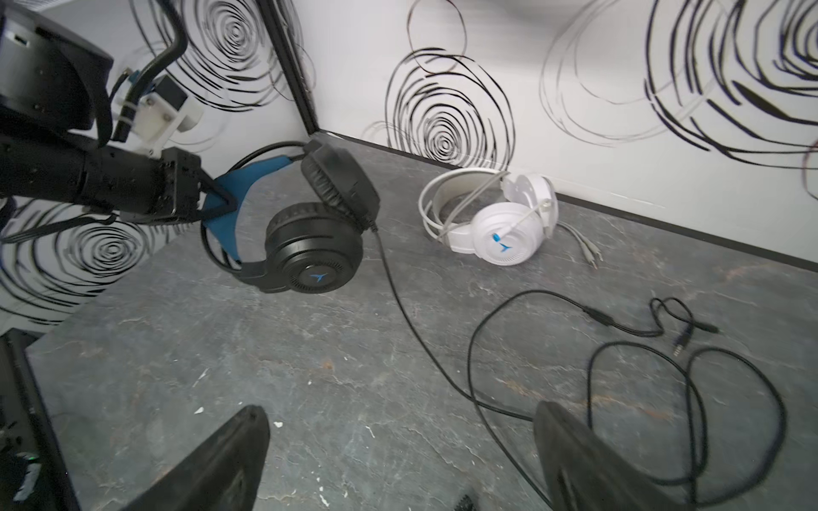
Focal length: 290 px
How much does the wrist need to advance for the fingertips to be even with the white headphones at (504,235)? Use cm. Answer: 29 cm
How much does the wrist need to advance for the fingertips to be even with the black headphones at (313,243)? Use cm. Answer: 18 cm
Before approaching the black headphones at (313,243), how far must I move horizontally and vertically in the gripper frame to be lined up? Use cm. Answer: left 8 cm / down 2 cm
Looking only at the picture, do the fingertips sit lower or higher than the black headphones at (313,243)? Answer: lower
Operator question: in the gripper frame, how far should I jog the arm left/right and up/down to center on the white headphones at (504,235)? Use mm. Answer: right 144 mm / down 64 mm
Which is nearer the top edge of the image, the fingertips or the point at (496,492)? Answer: the fingertips
